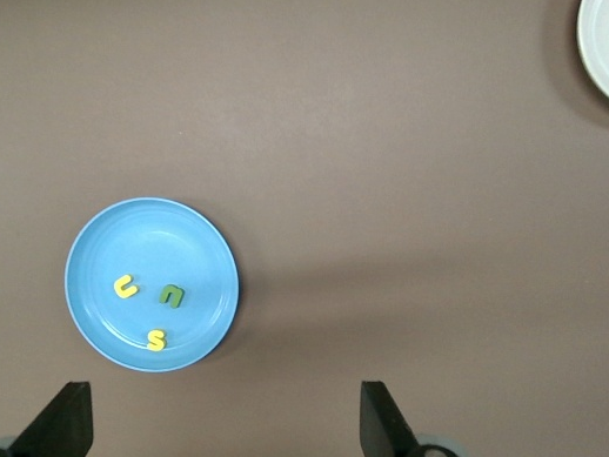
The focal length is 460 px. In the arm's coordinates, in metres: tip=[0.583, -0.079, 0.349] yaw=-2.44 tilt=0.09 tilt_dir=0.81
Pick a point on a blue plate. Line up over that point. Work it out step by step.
Blue plate: at (154, 240)
Going straight down, the gripper lands at: (275, 242)
Error right in the picture ≈ -0.138 m
Error up in the picture ≈ 0.005 m
Picture right, in the arm's axes = (cos(yaw), sin(yaw)) = (cos(-2.44), sin(-2.44)) = (-0.764, -0.645)
Picture up, in the arm's axes = (-sin(yaw), cos(yaw)) = (0.645, -0.764)
Move = error right × picture right + error up × picture up = -0.138 × (-0.764, -0.645) + 0.005 × (0.645, -0.764) = (0.109, 0.085) m
Goal = tip + move = (0.583, -0.079) + (0.109, 0.085) = (0.692, 0.006) m
Distance to move = √(0.109² + 0.085²) = 0.138 m
Lined up before the move (within 0.02 m)? 0.138 ≥ 0.02, so no
